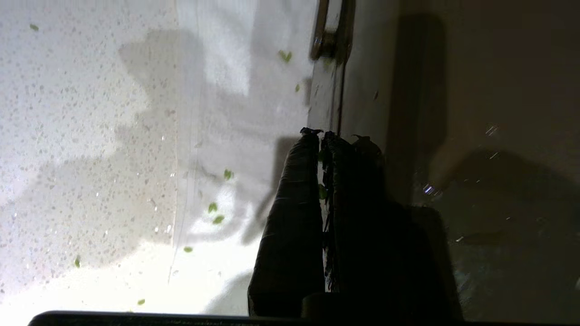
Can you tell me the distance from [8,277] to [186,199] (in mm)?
174

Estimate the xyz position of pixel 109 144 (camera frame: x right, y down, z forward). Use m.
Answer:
(-0.180, -0.022, 0.291)

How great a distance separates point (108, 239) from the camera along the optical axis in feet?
0.94

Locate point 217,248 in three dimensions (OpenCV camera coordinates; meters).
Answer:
(-0.075, 0.083, 0.299)

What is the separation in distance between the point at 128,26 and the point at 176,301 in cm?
28.2

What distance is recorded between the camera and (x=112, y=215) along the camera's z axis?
0.29m

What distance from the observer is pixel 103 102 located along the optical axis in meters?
0.29

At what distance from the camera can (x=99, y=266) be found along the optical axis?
0.28 metres

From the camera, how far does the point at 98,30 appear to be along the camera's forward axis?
294 millimetres

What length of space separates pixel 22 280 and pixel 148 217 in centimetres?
12.4

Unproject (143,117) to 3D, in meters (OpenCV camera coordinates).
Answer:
(-0.149, -0.050, 0.297)

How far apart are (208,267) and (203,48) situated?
0.22 metres

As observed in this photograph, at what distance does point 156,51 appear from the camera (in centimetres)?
30.1

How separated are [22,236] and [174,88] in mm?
200

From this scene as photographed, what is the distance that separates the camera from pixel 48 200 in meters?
0.28

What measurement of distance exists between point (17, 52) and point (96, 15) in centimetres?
8.1

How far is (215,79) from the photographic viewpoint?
0.30 metres

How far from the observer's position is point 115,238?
0.944 feet
